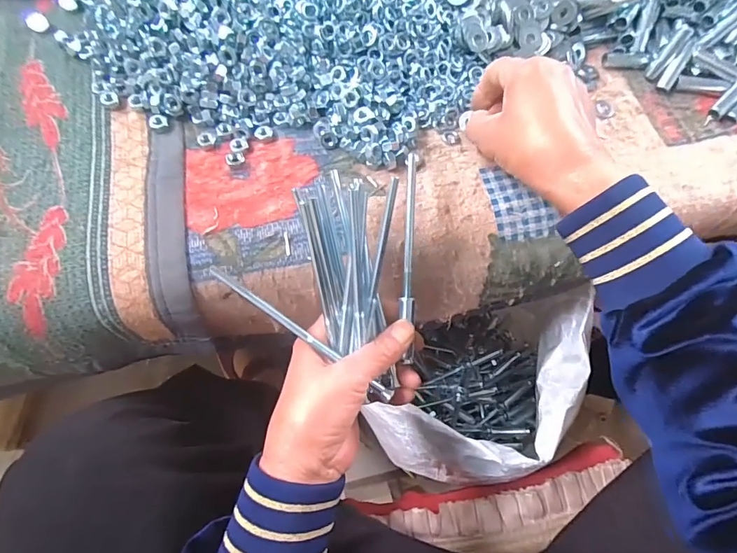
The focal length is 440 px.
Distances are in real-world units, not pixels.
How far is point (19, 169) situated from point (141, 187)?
9.6 cm

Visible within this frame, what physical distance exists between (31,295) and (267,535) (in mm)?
225

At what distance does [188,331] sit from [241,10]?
25.8 cm

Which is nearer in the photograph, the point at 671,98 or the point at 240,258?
the point at 240,258

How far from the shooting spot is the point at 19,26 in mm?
388

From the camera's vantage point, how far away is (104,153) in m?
0.344

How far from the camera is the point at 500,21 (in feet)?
1.199

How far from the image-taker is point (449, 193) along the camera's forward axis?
34.0cm

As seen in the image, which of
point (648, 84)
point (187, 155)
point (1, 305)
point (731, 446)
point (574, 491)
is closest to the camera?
point (731, 446)

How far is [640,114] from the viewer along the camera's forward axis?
14.65 inches

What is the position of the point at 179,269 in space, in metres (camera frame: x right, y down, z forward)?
(-0.134, -0.005, 0.310)

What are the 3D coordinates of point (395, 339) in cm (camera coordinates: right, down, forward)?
(1.8, 4.2, 28.9)

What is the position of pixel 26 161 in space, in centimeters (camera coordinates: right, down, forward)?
(-26.5, -8.9, 33.9)

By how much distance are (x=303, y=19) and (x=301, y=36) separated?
0.013 m

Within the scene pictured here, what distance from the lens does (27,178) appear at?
1.094 feet

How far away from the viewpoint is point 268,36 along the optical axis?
0.353 m

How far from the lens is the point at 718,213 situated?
35.7 cm

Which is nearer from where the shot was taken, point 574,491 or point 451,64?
point 451,64

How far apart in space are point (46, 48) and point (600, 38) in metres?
0.494

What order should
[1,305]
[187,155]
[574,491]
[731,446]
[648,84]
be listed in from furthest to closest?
[574,491] > [648,84] > [187,155] > [1,305] > [731,446]

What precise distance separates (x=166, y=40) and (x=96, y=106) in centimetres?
7.9

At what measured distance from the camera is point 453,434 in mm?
406
